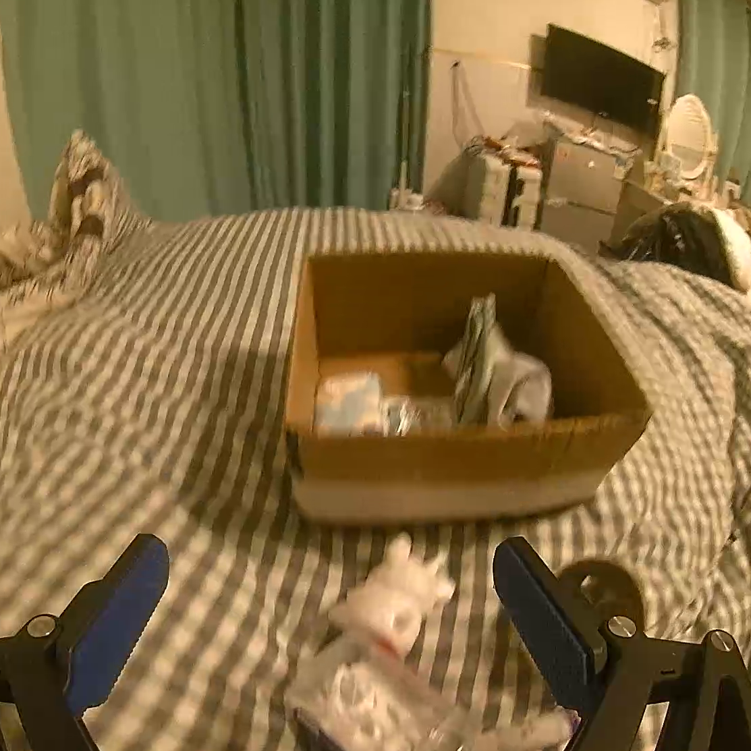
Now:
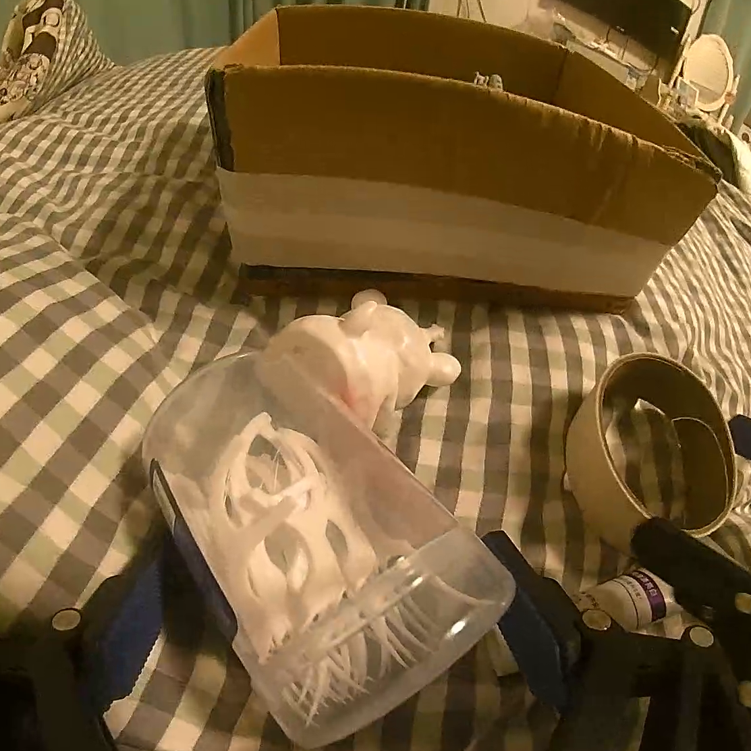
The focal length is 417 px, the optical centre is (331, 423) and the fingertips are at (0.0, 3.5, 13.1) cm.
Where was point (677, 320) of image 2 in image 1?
[630, 499]
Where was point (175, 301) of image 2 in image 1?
[263, 542]
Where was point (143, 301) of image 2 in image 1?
[238, 540]
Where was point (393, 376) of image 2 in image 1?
[412, 614]
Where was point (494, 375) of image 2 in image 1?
[476, 582]
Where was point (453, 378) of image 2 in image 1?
[449, 596]
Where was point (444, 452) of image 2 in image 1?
[440, 639]
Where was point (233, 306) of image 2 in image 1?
[301, 543]
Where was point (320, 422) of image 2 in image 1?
[375, 660]
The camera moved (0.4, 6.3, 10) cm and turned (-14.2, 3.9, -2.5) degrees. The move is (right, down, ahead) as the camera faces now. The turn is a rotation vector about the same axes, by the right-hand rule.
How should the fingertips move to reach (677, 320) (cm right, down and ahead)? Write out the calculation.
Match in image 1: (630, 499)
Lens distortion: too large to triangulate
Estimated depth ≈ 18.2 cm
Right of the camera ≈ 21.1 cm
Down from the camera ≈ -6.3 cm
Offset = (right, down, depth) − fingertips = (21.1, -6.3, 18.2) − (0.0, 3.5, 13.1) = (21.1, -9.8, 5.1) cm
Between the fingers? no
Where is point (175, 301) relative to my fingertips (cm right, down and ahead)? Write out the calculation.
Match in image 1: (263, 542)
Lens distortion: too large to triangulate
Estimated depth ≈ 17.0 cm
Right of the camera ≈ -6.9 cm
Down from the camera ≈ -5.4 cm
Offset = (right, down, depth) − fingertips = (-6.9, -5.4, 17.0) − (0.0, 3.5, 13.1) = (-6.9, -8.9, 3.9) cm
Between the fingers? no
